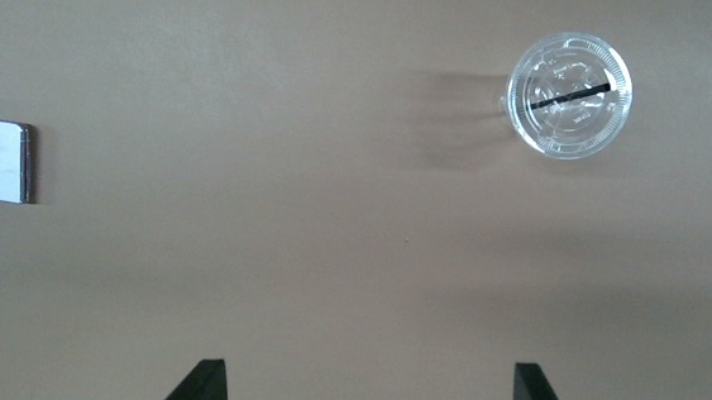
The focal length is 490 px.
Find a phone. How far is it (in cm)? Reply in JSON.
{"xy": [15, 134], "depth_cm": 50.8}
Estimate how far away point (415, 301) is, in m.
0.555
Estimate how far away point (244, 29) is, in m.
0.512
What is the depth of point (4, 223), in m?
0.538
